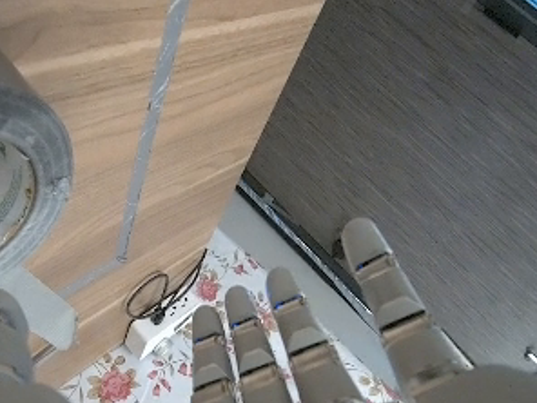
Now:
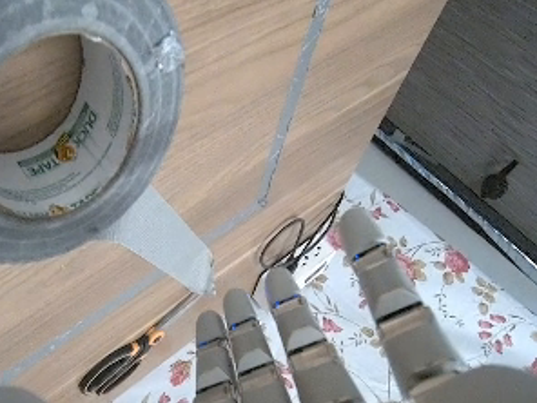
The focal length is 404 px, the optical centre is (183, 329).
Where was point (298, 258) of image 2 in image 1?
[165, 308]
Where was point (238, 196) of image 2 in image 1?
[94, 254]
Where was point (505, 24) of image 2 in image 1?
[342, 120]
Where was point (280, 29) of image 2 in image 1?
[116, 118]
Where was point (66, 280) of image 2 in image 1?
out of view
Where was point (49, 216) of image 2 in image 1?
moved
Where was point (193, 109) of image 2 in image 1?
hidden
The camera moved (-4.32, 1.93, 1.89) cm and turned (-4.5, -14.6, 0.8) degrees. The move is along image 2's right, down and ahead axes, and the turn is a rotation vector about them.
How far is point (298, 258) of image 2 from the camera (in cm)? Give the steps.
Match in image 1: (165, 308)
Lens distortion: small, but non-square pixels can throw off triangulation
Depth by eye ~ 66.7 cm
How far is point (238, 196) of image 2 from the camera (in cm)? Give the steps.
Match in image 1: (94, 254)
Lens distortion: small, but non-square pixels can throw off triangulation
Depth by eye ~ 42.6 cm
